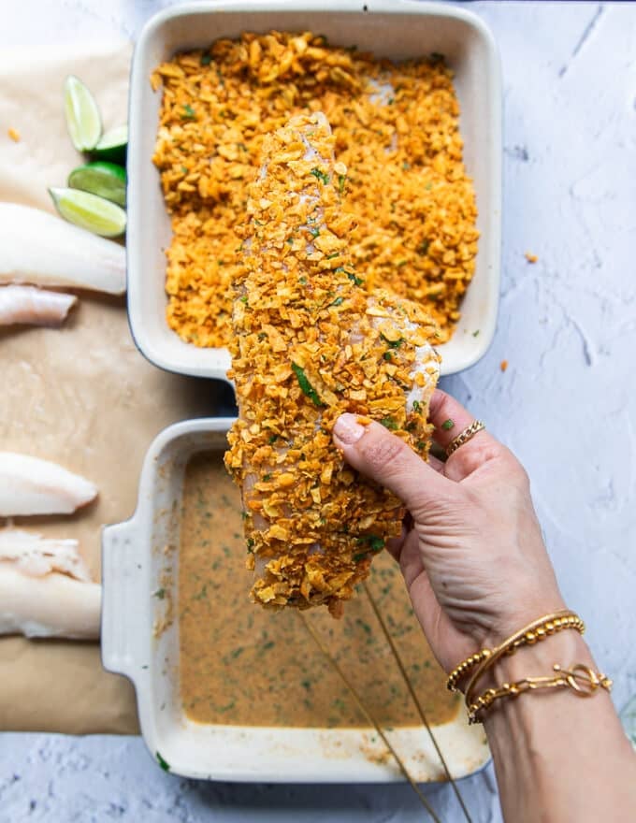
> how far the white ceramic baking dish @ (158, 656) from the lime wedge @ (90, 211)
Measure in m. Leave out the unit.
0.259
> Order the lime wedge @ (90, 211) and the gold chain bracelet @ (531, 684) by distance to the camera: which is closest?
gold chain bracelet
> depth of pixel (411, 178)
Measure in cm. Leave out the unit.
66.8
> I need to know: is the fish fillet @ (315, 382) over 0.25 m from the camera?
yep
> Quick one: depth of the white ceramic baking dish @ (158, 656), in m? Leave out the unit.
0.640
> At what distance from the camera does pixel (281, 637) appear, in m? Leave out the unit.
0.659
